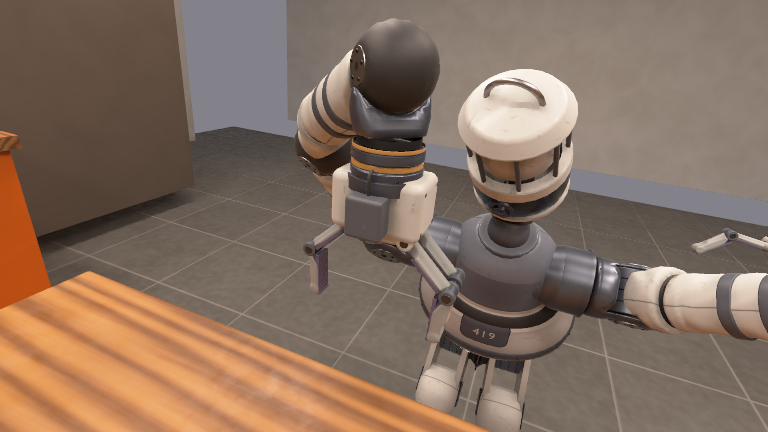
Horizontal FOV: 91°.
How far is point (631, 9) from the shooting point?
15.707 feet

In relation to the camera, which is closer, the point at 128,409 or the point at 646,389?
the point at 128,409

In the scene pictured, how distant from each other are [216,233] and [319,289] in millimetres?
2663

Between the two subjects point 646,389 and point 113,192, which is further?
point 113,192

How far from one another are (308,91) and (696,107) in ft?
19.044

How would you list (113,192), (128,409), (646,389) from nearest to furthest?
(128,409) → (646,389) → (113,192)

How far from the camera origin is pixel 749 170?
16.004 feet

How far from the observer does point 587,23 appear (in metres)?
5.005

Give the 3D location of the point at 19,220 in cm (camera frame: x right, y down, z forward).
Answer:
(-146.5, 1.8, 152.6)

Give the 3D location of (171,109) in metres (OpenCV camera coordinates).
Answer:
(-1.606, -0.805, 2.870)

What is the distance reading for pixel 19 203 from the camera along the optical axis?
151.3 centimetres

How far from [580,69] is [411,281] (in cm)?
446.2

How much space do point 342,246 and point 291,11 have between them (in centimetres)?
541.4

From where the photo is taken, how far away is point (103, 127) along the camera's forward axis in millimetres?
2448

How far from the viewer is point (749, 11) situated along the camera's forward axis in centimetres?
439.4

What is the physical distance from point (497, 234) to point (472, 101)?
0.241 metres

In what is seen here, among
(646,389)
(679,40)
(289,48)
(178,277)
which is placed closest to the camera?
(646,389)

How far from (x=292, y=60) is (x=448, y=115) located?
300.4 centimetres

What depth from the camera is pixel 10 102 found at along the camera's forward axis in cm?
199.2

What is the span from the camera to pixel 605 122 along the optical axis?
530.1 centimetres

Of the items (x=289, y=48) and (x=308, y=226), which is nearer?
(x=308, y=226)

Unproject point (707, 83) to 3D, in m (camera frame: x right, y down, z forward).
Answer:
(4.044, -1.656, 4.748)

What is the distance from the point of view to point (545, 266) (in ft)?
2.101
